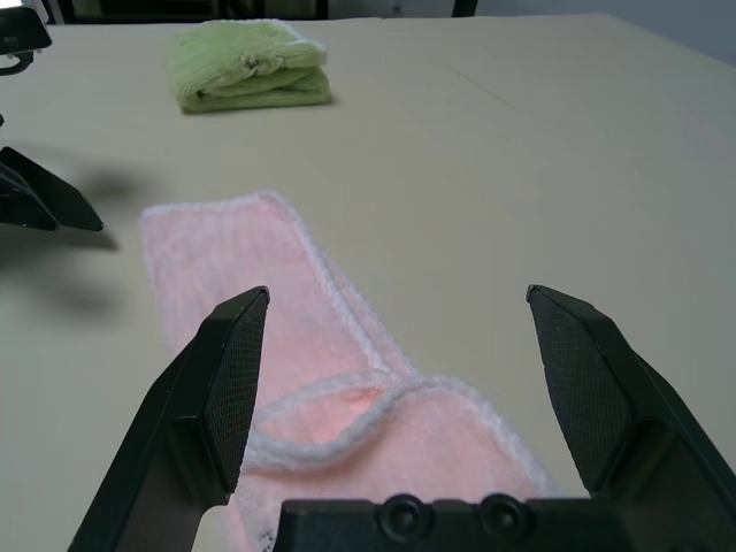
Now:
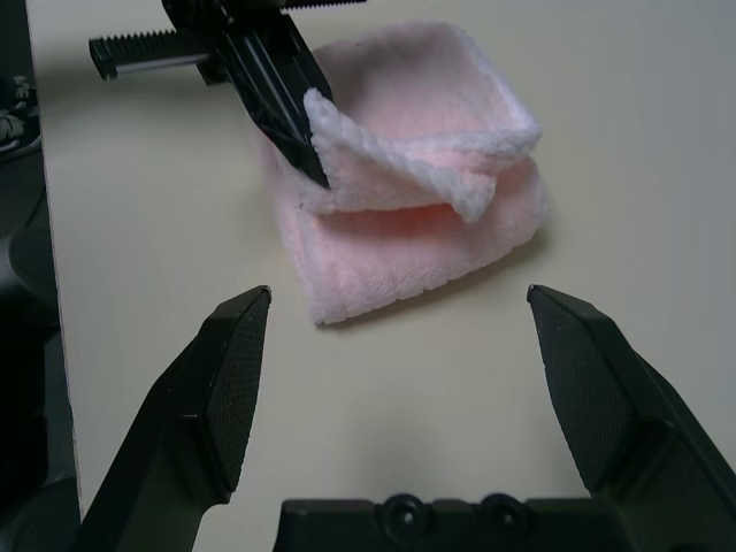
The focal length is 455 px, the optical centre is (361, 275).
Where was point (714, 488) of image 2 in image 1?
on the gripper
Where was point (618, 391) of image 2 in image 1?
on the gripper
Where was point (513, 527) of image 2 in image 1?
on the gripper
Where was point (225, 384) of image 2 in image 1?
on the gripper
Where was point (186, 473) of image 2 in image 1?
on the gripper
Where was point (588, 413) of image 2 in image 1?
on the gripper
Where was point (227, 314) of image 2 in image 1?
on the gripper
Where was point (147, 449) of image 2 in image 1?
on the gripper
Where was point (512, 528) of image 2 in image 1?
on the gripper
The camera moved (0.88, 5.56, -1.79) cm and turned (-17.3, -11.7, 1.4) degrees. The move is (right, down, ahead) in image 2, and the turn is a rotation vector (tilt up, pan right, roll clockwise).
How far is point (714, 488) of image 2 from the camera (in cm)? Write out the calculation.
Match in image 1: it moves with the camera, so can't triangulate
Depth by eye ≈ 6.5 cm
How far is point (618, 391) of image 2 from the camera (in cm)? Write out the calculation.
Match in image 1: it moves with the camera, so can't triangulate
Depth by eye ≈ 8.1 cm
